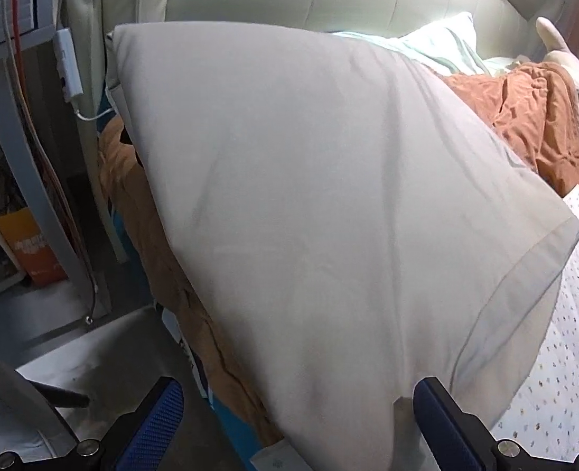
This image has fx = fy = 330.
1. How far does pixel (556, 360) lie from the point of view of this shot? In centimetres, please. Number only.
28.4
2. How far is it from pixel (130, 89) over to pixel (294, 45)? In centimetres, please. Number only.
11.6
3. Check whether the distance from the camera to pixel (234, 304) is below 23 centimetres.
Yes.
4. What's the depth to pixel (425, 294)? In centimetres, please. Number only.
13.1
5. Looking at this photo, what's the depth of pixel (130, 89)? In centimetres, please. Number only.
15.3
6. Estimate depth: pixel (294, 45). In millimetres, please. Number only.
205
